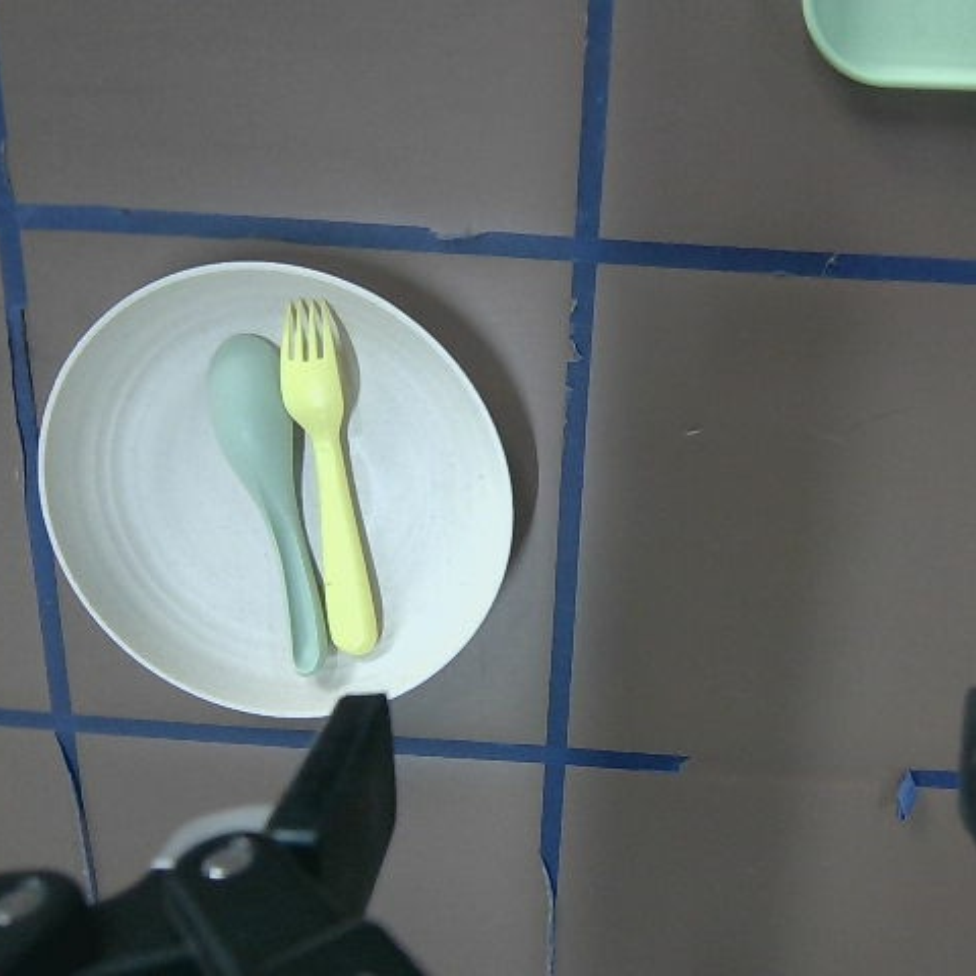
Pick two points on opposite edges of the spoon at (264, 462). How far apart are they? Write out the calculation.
True size ≈ 14.7 cm
Edges: (232, 336), (317, 669)
Size in the image = sqrt((317 - 232)^2 + (669 - 336)^2) = 344 px
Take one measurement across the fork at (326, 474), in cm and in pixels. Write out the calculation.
True size ≈ 15.5 cm
Edges: (304, 299), (350, 656)
Size in the image = sqrt((350 - 304)^2 + (656 - 299)^2) = 360 px
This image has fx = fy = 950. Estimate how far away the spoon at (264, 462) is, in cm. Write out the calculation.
Distance = focal length * true size / size in the image = 950 * 14.7 / 344 = 40.6 cm
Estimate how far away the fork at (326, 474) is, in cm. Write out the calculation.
Distance = focal length * true size / size in the image = 950 * 15.5 / 360 = 40.9 cm
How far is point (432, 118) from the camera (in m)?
0.373
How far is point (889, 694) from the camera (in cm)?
44.1
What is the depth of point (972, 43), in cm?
35.9
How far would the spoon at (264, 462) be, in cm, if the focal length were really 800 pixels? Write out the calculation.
Distance = focal length * true size / size in the image = 800 * 14.7 / 344 = 34.2 cm
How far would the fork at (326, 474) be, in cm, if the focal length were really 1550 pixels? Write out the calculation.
Distance = focal length * true size / size in the image = 1550 * 15.5 / 360 = 66.7 cm
